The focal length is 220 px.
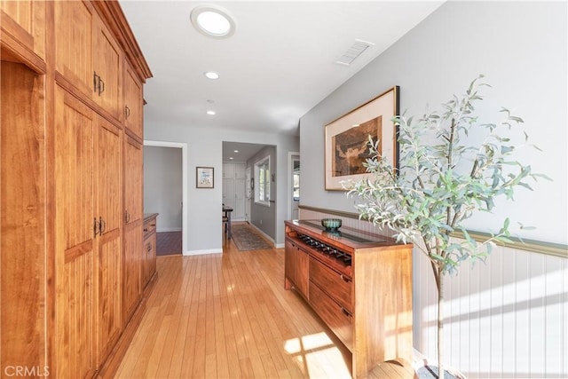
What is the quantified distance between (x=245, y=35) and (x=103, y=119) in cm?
122

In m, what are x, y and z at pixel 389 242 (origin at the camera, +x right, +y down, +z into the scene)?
(0.79, 0.40, 1.68)

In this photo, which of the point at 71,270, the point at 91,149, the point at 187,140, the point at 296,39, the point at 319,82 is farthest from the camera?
the point at 187,140

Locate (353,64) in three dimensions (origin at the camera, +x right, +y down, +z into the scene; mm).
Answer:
(690, -1239, 2227)

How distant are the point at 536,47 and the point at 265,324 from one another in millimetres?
2652

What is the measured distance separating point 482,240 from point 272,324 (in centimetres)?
181

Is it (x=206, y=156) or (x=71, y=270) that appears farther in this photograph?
(x=206, y=156)

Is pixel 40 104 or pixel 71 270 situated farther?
pixel 71 270

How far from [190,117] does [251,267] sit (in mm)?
2794

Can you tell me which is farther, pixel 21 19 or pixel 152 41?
pixel 152 41

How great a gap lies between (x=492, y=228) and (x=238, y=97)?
115 inches

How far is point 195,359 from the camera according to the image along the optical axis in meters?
1.68

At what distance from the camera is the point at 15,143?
90 centimetres

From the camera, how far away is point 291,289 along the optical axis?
2.91 metres

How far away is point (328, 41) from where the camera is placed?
6.18ft

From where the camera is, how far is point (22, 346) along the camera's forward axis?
91cm

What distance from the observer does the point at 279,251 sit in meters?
4.72

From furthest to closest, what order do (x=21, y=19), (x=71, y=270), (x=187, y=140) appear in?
(x=187, y=140)
(x=71, y=270)
(x=21, y=19)

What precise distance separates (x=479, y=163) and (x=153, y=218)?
3463mm

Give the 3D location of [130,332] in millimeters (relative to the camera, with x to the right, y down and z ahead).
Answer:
(-1280, 1195, 1881)

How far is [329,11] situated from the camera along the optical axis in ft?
5.17

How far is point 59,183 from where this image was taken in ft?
3.41

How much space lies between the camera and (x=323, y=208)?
3096 mm
